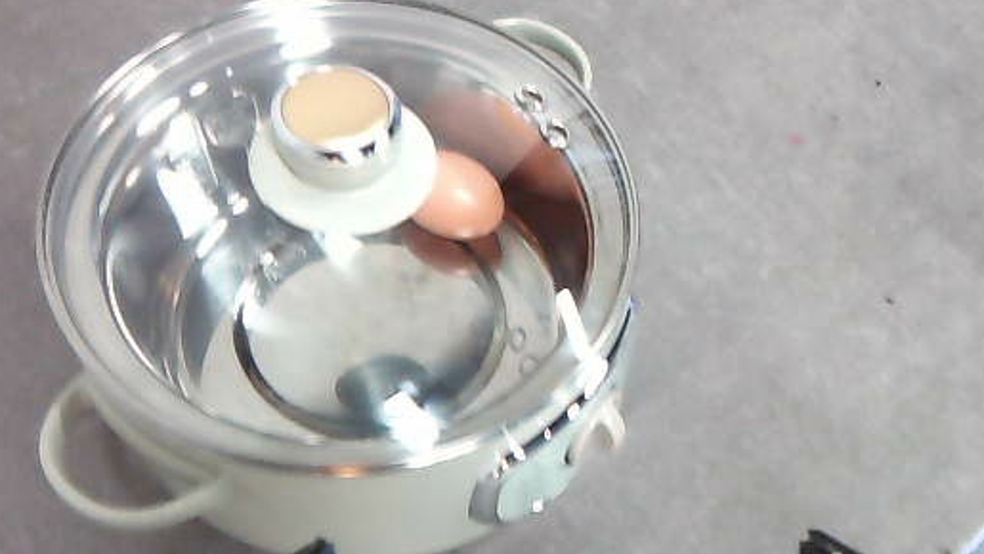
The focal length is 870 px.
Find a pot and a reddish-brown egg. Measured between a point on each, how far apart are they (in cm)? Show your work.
Pot: at (354, 505), depth ≈ 33.6 cm
Reddish-brown egg: at (461, 193), depth ≈ 44.7 cm
Gap in the image plane ≈ 14.8 cm
Depth gap = 44.7 − 33.6 = 11.1 cm
Distance = √(gap in the image plane² + depth gap²) = √(14.8² + 11.1²) = 18.5 cm
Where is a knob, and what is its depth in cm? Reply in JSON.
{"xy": [339, 121], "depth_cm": 31.1}
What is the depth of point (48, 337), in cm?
47.0
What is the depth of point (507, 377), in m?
0.447
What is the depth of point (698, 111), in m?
0.591
